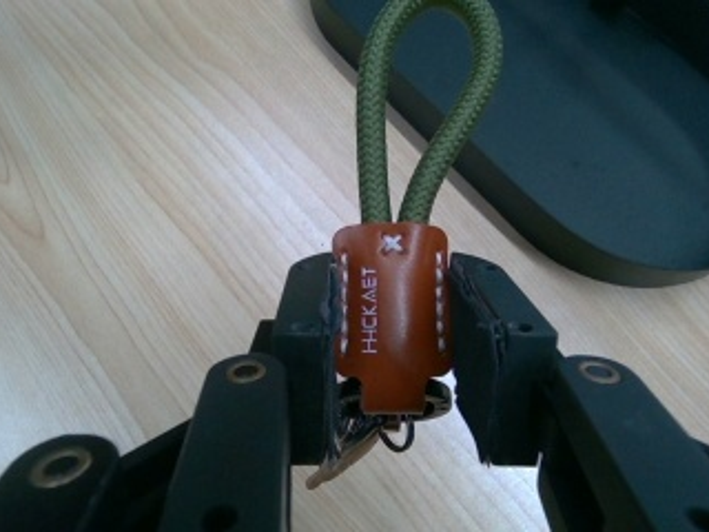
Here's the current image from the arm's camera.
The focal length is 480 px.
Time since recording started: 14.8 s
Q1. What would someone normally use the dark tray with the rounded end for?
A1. It is normally used for holding or organizing small items.

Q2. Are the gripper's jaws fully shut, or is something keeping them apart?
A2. Partly open, gripping the brown leather piece

Q3. Give the depth of pixel (264, 80) relative to the camera. Measure in inches. Round it.
A3. 10 inches

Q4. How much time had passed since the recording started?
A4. 14.8 s

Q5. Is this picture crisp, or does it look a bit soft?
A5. A bit soft and grainy

